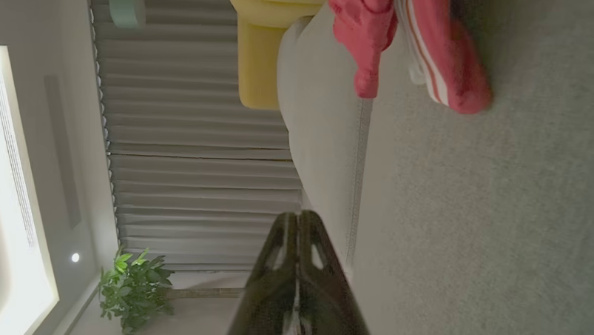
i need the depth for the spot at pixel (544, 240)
141 millimeters.
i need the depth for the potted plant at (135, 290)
3176 millimeters.
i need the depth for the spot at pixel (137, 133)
3659 millimeters.
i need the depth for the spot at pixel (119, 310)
3240 millimeters.
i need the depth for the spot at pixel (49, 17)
3100 millimeters.
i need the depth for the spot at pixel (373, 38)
187 millimeters.
